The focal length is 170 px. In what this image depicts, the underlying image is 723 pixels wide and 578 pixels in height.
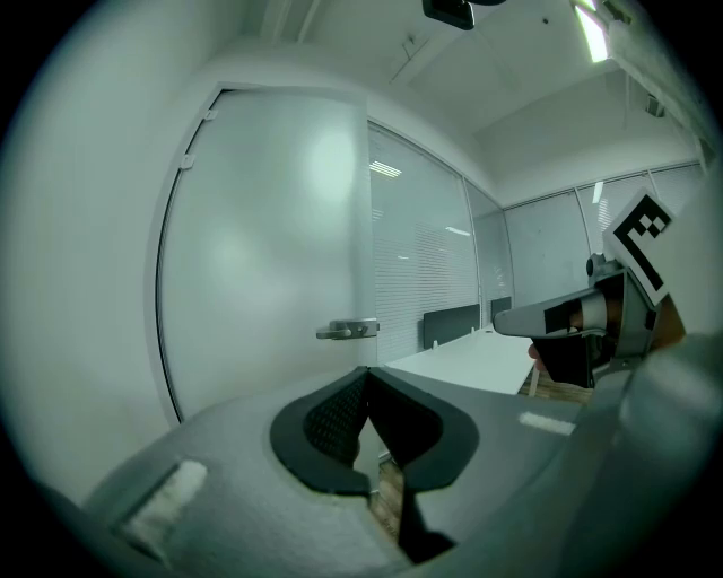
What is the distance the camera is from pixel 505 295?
1.722m

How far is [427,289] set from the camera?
1041mm

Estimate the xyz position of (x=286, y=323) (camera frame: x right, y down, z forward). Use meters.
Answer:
(-0.301, 0.144, 0.646)

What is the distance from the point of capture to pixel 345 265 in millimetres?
786

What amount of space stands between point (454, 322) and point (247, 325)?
1.191 meters

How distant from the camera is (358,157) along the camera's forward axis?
2.770ft

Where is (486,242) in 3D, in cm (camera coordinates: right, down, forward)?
(132.6, -48.5, 154.0)

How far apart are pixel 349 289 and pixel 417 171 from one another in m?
1.040

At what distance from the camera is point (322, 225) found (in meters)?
0.740

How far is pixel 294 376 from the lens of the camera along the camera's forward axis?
25.26 inches

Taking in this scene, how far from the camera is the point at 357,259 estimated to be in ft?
2.652

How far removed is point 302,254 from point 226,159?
571 millimetres

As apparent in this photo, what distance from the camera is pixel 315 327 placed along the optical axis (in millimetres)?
704

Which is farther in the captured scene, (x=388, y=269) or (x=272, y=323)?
(x=388, y=269)

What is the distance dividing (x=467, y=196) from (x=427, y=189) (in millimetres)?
651

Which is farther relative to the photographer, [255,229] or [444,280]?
[444,280]

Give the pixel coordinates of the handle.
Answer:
(347, 332)
